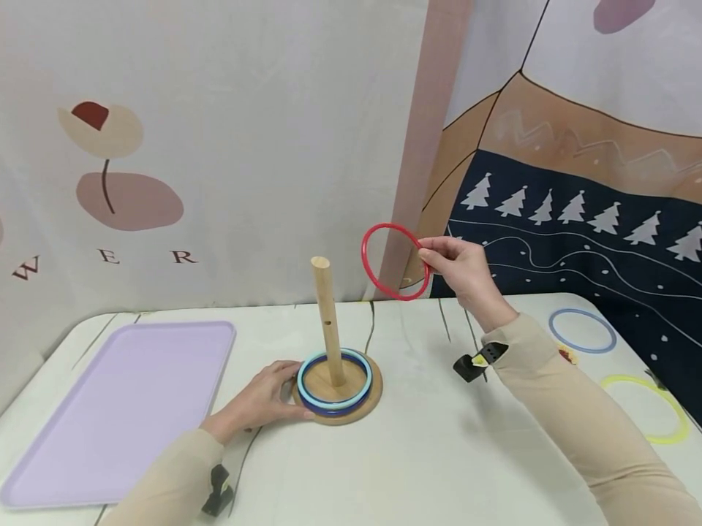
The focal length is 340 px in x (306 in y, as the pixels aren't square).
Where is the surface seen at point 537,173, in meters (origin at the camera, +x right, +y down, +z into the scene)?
(0.300, -0.159, 0.537)

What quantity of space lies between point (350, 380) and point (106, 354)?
1.318ft

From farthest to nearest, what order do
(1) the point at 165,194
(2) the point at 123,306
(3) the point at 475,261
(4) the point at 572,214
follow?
(2) the point at 123,306, (4) the point at 572,214, (1) the point at 165,194, (3) the point at 475,261

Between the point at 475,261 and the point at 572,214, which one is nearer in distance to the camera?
the point at 475,261

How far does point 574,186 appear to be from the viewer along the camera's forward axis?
0.557 m

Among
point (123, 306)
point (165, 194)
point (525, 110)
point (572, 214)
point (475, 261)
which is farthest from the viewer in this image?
point (123, 306)

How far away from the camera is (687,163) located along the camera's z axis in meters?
0.470

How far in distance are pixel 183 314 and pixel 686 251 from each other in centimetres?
87.7

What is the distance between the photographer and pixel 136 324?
2.153ft

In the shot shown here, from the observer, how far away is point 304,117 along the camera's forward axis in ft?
1.497

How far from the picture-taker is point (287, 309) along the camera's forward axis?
0.678 metres

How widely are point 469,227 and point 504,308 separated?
28.8 centimetres

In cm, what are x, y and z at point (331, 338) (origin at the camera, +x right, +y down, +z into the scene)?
(-2.4, 10.9, 45.0)

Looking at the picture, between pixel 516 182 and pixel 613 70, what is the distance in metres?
0.192

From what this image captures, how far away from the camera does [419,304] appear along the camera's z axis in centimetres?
67.9

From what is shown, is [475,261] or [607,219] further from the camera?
[607,219]

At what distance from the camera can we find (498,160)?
529mm

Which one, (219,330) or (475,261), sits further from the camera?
(219,330)

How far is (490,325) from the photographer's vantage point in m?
0.376

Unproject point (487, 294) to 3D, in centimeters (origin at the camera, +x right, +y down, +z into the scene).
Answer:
(15.2, 3.9, 37.5)

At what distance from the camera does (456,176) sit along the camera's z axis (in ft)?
1.776

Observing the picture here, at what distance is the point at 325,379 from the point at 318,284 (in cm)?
23.7

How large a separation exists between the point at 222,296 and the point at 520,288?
60.5 cm
